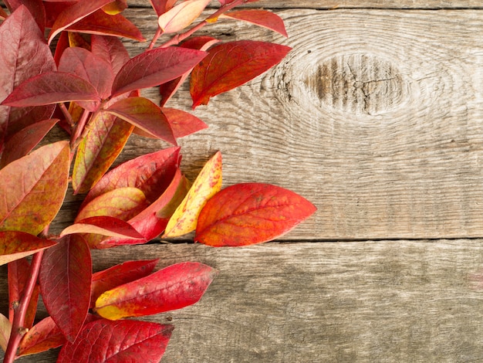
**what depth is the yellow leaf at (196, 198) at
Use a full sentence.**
The yellow leaf at (196, 198) is at a depth of 32.2 cm.

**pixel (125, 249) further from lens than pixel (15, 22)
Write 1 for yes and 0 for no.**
1

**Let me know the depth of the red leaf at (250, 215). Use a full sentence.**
The range from the camera to the red leaf at (250, 215) is 32.0 cm.

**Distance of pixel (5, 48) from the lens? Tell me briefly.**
Along the camera's viewing axis, pixel (5, 48) is 28.6 cm out.

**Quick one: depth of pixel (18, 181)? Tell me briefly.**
Pixel (18, 181) is at a depth of 27.4 cm.

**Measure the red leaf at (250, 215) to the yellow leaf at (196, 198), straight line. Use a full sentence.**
Going straight from the red leaf at (250, 215) to the yellow leaf at (196, 198) covers 2.4 cm.

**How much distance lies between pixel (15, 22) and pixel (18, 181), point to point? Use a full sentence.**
The segment joining pixel (15, 22) and pixel (18, 181) has a length of 6.2 cm.

